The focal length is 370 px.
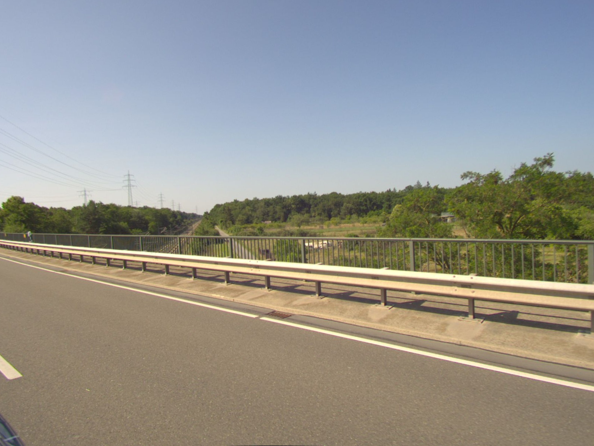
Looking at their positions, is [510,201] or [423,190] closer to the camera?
[510,201]

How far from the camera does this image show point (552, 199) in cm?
1164

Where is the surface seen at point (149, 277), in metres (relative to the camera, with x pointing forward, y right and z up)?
(10.15, -4.14, -1.50)

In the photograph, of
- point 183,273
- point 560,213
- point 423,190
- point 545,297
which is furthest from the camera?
point 423,190

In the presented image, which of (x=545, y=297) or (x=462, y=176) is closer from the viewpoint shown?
(x=545, y=297)

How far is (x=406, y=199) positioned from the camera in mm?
16497

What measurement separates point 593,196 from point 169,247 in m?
12.4

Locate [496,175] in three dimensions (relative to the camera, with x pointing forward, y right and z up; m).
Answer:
(11.76, 6.10, 1.42)

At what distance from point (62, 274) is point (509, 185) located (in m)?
14.5

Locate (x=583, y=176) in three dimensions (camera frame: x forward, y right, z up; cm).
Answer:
(1127, 827, 130)

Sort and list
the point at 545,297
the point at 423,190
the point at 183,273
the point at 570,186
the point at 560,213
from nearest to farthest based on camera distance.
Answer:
the point at 545,297 → the point at 183,273 → the point at 570,186 → the point at 560,213 → the point at 423,190

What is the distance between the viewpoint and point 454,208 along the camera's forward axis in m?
13.9

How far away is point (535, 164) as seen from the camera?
12635mm

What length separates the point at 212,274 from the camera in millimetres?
10043

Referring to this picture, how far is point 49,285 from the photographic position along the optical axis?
932cm

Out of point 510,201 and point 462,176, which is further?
point 462,176

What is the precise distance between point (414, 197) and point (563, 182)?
212 inches

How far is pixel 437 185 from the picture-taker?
15.2 metres

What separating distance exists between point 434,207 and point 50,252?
1803cm

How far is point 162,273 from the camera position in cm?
1073

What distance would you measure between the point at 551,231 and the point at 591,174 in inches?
77.3

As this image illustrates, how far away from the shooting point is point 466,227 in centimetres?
1437

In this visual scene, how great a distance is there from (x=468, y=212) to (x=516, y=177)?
1.59m
